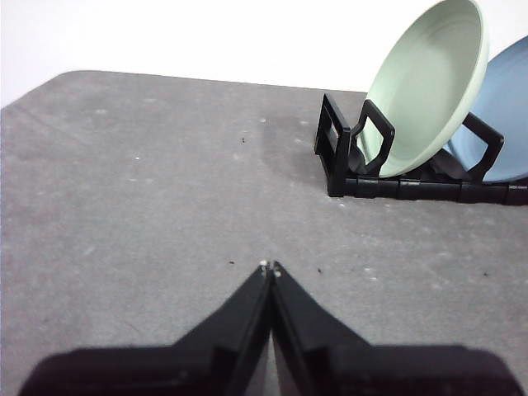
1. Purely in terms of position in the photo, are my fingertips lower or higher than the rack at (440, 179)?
Lower.
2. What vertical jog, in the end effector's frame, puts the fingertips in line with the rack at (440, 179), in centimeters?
6.0 cm down.
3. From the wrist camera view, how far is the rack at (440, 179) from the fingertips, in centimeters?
36.5 cm.
